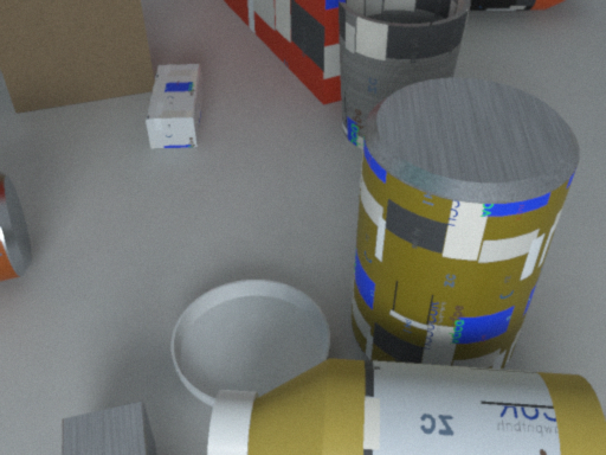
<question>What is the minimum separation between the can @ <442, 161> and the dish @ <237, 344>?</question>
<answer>about 1.1 cm</answer>
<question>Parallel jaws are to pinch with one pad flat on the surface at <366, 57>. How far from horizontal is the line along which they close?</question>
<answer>about 3°</answer>
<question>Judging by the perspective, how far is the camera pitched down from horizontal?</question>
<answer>about 42°</answer>
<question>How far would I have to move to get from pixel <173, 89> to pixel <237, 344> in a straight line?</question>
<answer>about 19.8 cm</answer>
